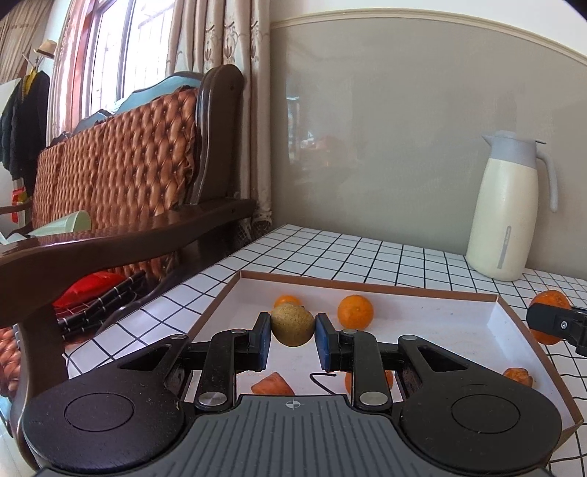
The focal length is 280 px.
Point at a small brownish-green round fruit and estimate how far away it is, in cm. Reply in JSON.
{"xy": [292, 321], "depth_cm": 13.7}
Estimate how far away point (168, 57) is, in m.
0.594
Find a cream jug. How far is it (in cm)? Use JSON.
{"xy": [504, 221], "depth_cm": 36.9}
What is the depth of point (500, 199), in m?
0.369
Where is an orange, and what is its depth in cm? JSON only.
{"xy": [355, 310], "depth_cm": 27.7}
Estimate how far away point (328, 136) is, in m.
0.599
